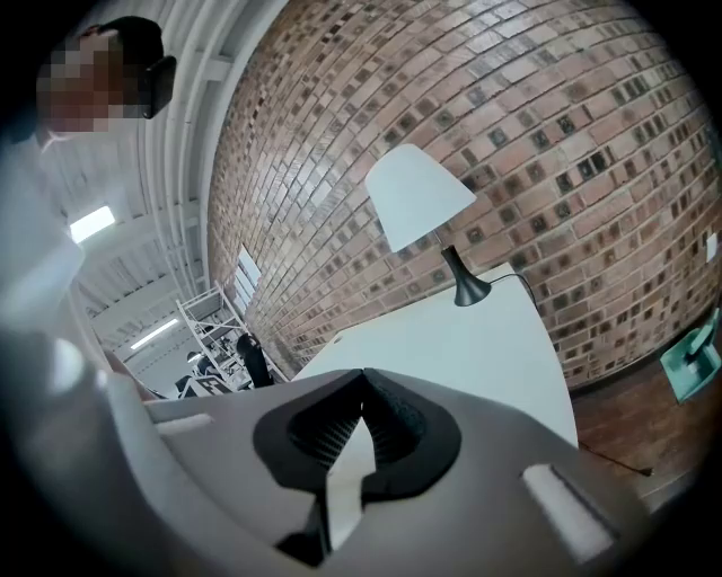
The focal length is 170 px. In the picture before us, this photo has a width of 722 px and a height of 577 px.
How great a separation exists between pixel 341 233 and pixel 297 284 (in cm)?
46.2

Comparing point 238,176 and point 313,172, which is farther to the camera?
point 238,176

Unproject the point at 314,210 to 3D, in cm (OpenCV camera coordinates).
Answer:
(-19.6, -30.9, 64.8)

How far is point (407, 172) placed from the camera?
0.865ft

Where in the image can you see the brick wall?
[509,90]

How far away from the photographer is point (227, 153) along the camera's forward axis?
0.80 m

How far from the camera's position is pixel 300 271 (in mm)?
866

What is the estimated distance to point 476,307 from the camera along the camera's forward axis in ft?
1.07

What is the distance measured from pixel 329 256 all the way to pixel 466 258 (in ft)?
1.70

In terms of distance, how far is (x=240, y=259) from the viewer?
4.088 feet

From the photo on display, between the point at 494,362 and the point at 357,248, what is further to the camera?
the point at 357,248

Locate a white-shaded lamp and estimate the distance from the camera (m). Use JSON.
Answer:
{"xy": [420, 191], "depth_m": 0.262}

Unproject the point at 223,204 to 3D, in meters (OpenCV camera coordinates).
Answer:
(-1.108, -0.651, 1.064)

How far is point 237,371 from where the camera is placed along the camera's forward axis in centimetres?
186.1

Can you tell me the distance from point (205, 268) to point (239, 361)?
1679 millimetres

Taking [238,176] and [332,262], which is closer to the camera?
[332,262]

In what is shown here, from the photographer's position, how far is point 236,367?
1873mm

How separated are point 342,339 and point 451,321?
51.8 centimetres

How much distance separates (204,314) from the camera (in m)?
2.19
